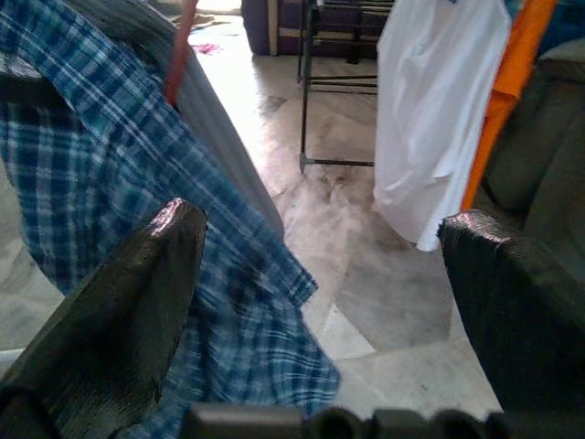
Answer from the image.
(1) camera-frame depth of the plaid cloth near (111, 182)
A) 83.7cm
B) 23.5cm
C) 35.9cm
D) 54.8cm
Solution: B
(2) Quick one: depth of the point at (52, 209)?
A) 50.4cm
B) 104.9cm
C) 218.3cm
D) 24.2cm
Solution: D
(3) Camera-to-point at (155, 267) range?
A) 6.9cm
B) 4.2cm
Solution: A
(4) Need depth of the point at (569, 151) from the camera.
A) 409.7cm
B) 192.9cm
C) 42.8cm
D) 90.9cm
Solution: D
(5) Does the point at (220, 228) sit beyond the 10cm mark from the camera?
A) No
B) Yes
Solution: B
